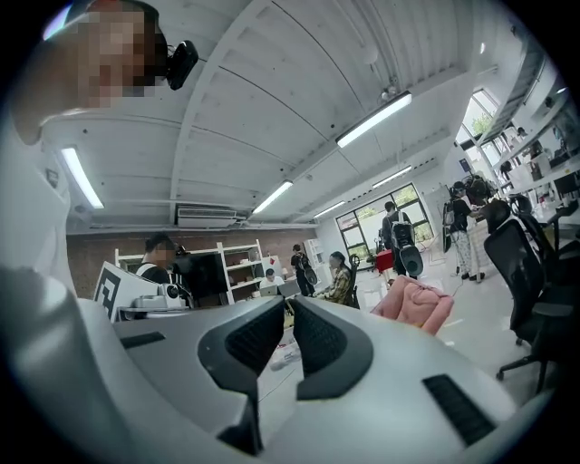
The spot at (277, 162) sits 2.3 metres from the camera.
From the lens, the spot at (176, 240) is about 2.7 metres away.
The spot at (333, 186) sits 3.8 metres from the camera.
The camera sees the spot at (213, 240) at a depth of 3.4 metres.
